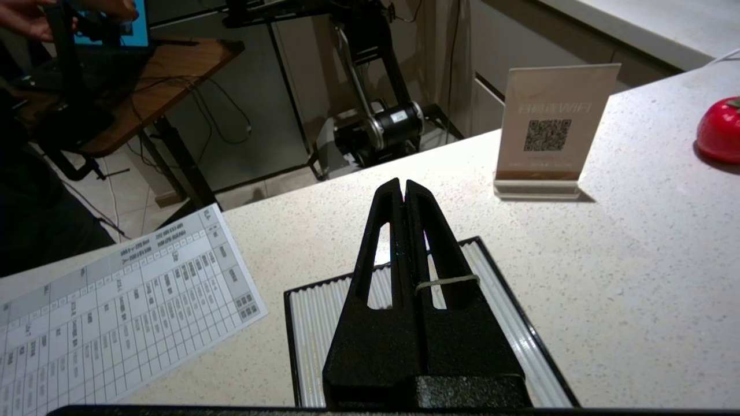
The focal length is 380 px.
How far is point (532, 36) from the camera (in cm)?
105.8
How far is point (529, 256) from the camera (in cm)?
41.0
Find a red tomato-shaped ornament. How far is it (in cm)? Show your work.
Position in the image: (718, 133)
Opposite edges: (718, 101), (718, 159)
Apparent size = 159 - 101 = 58 px
True size: about 7.0 cm
Depth = focal length * true size / apparent size = 380 * 7.0 / 58 = 45.9 cm
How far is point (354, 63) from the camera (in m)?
1.244
